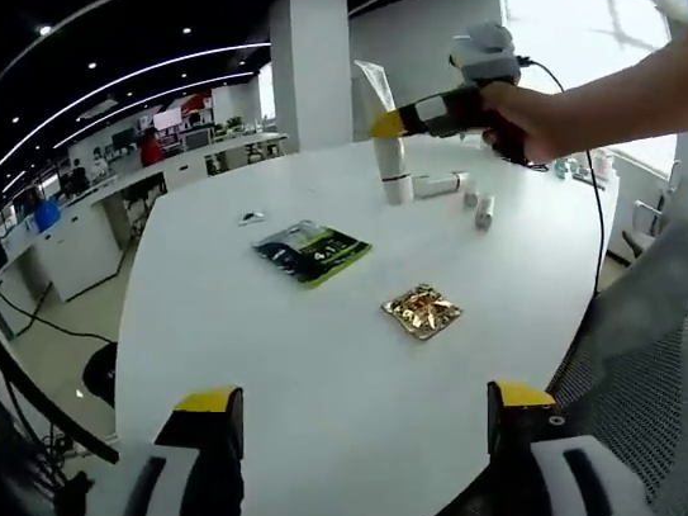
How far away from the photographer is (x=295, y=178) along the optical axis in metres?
0.732

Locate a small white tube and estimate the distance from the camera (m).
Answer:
(441, 184), 0.531 m

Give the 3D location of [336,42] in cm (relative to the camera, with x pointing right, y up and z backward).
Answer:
(-12.9, 235.1, -222.4)

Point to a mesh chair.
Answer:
(672, 326)

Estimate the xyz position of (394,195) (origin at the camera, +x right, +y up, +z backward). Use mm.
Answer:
(61, 76, -318)

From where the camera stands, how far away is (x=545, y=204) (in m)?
0.495

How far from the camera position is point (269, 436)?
0.526 ft

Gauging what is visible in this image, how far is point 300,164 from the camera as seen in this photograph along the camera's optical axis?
89.5cm

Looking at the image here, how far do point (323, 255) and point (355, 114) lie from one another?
3535 mm

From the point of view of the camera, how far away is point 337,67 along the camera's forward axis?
2401mm

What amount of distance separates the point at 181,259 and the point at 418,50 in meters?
3.267

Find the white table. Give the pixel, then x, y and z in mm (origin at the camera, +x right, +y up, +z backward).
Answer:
(323, 377), at (-18, -98, -205)

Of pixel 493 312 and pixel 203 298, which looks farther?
pixel 203 298

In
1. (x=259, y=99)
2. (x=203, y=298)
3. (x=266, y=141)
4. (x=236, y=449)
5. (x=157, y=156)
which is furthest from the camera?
(x=259, y=99)

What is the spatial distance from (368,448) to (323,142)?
9.827 feet

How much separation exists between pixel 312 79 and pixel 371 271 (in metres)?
2.799

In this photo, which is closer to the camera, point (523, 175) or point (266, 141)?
point (523, 175)

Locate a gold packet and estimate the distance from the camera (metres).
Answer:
[423, 311], 0.258 metres

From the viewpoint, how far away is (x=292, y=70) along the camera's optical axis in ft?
7.294

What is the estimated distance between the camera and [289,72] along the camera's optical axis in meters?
2.284

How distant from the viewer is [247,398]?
0.189 m
